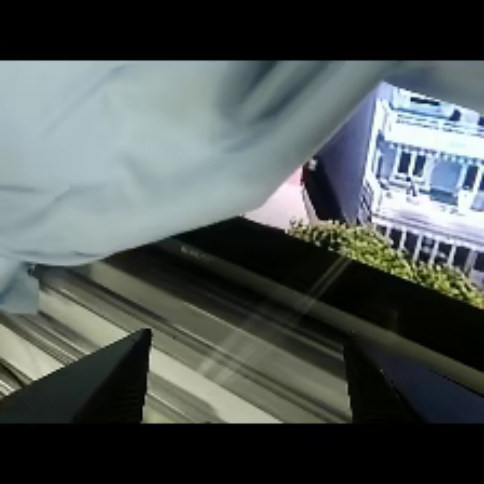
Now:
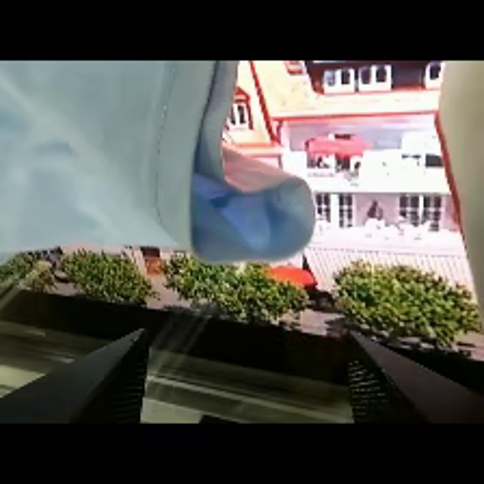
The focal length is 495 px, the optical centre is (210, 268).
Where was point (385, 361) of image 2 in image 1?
on the gripper
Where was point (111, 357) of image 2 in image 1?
on the gripper
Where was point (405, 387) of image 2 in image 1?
on the gripper
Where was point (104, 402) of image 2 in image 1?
on the gripper
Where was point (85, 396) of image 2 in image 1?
on the gripper
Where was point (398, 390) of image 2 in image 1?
on the gripper
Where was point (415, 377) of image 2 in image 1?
on the gripper
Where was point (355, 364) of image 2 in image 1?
on the gripper
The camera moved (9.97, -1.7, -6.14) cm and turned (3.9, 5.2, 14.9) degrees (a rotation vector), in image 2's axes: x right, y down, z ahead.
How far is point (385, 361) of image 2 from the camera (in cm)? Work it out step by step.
In image 1: it moves with the camera, so can't triangulate
Depth by eye ≈ 13.7 cm
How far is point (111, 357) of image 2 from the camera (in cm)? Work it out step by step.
In image 1: it moves with the camera, so can't triangulate
Depth by eye ≈ 13.9 cm
